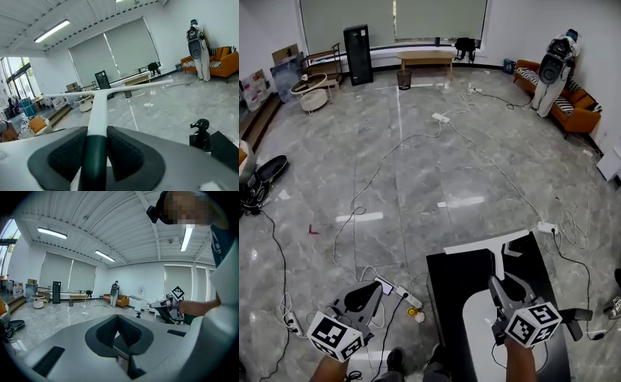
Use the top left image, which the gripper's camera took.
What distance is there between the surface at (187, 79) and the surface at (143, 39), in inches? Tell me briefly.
distance from the surface at (187, 79) to the surface at (143, 39) is roughly 93.7in
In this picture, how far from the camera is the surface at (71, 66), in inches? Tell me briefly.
The camera sees the surface at (71, 66) at a depth of 157.9in.
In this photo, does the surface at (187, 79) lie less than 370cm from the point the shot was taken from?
Yep
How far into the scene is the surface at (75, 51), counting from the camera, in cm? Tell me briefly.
Looking through the camera, the surface at (75, 51) is about 387.0cm away.
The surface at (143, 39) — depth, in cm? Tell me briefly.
Along the camera's viewing axis, the surface at (143, 39) is 379.7cm out.
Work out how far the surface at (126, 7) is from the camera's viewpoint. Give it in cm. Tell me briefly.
In camera coordinates, the surface at (126, 7) has a depth of 290.8cm.
